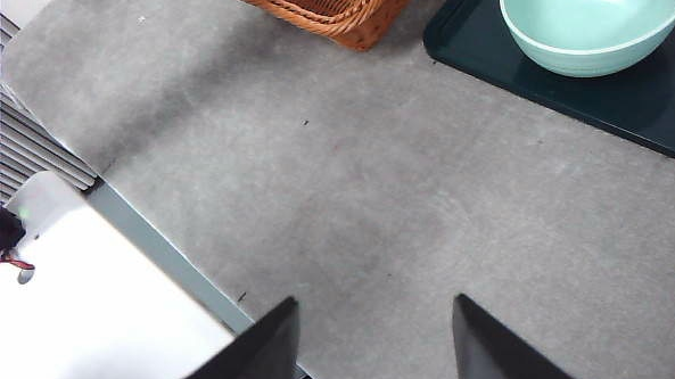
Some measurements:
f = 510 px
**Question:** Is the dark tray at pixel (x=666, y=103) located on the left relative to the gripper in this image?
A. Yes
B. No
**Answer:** B

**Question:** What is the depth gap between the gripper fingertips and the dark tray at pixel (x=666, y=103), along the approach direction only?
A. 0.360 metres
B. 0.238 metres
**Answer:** B

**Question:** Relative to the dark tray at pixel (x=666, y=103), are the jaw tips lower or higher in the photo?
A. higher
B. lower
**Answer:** B

